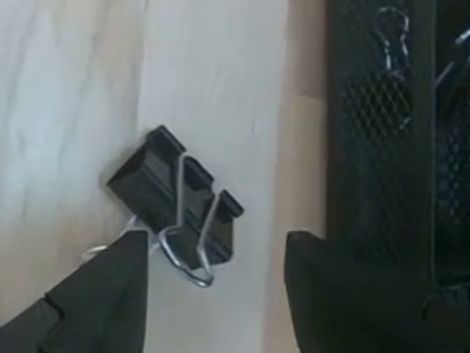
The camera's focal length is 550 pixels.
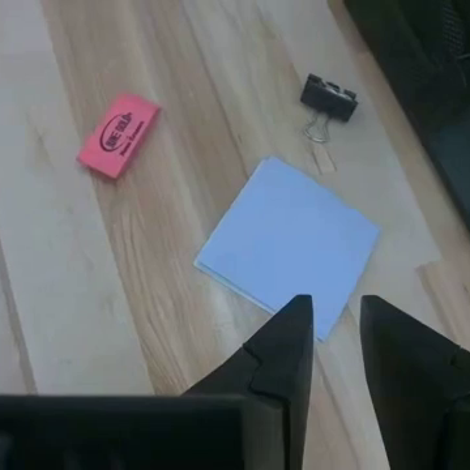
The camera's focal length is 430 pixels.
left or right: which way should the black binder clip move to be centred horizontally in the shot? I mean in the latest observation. Left.
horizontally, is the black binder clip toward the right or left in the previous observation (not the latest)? Left.
